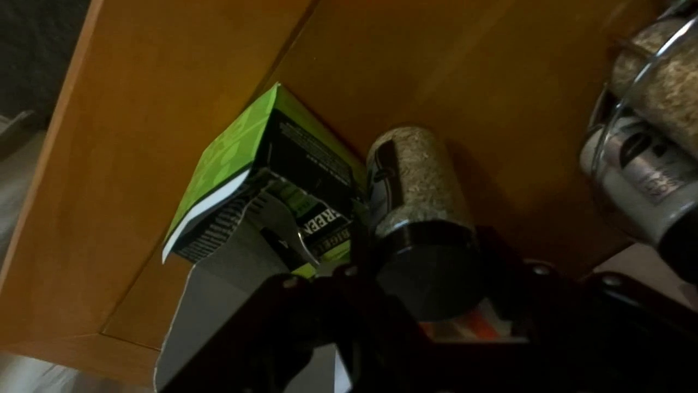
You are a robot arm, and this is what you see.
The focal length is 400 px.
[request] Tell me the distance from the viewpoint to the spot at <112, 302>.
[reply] 33.8 cm
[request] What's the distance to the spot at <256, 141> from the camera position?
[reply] 16.9 cm
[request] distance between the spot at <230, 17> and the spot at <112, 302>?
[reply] 26.7 cm
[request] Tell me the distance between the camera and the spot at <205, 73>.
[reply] 21.6 cm
